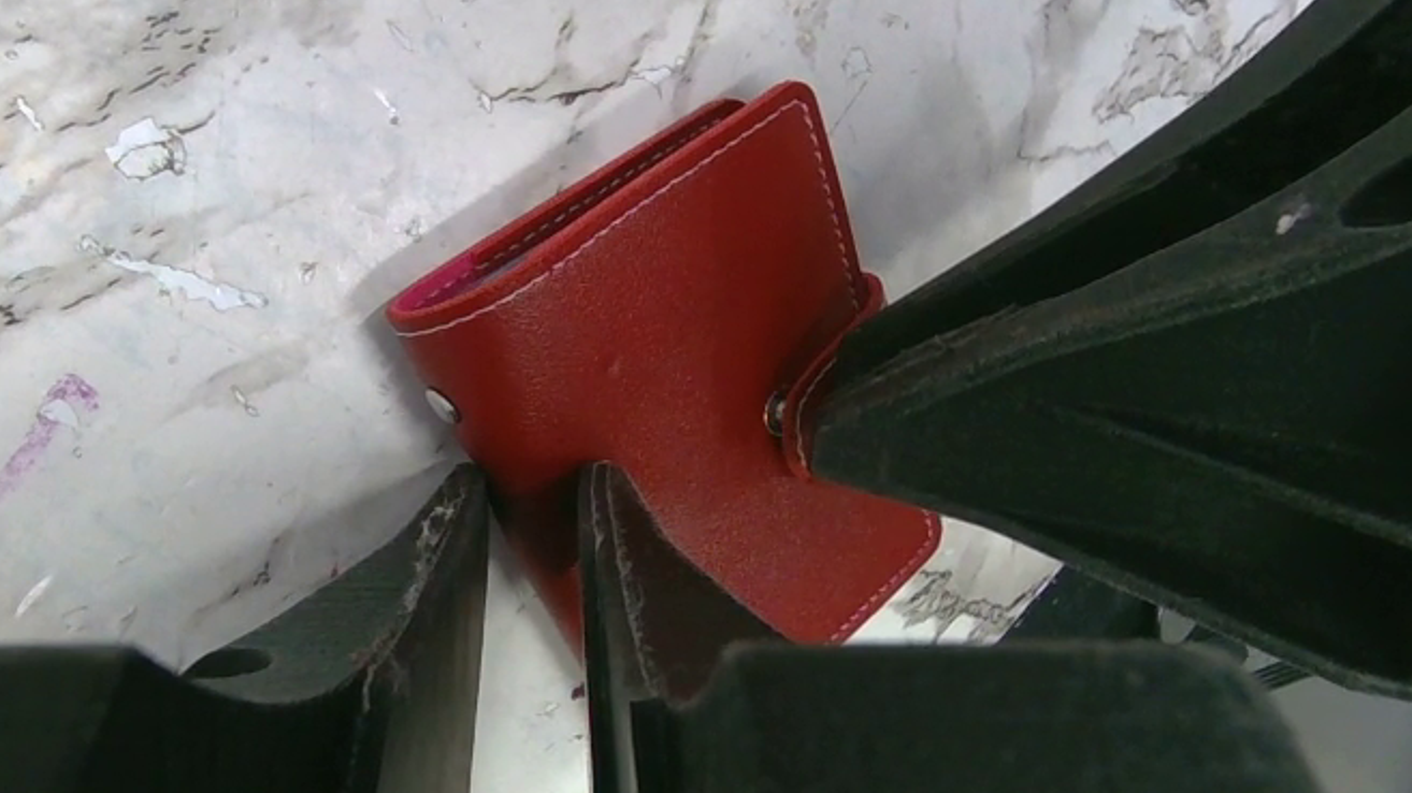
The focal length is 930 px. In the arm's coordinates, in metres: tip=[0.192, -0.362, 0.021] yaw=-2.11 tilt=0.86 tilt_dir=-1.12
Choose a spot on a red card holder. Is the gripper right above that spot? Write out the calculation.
Red card holder: pixel (624, 336)
Where the gripper would land: (540, 485)
Gap right in the image ~ 0.010 m
Gap up in the image ~ 0.025 m
Image right, in the arm's axes = (cos(yaw), sin(yaw)) = (cos(-2.11), sin(-2.11)) = (-0.513, -0.858)
Image up, in the arm's axes = (-sin(yaw), cos(yaw)) = (0.858, -0.513)
Move = gap right * image right + gap up * image up = 0.010 * (-0.513, -0.858) + 0.025 * (0.858, -0.513) = (0.016, -0.021) m
Target = tip + move = (0.192, -0.362) + (0.016, -0.021) = (0.208, -0.383) m
Distance to move = sqrt(0.016**2 + (-0.021)**2) = 0.026 m
Lined up (within 0.02 m)? 0.026 >= 0.02, so no
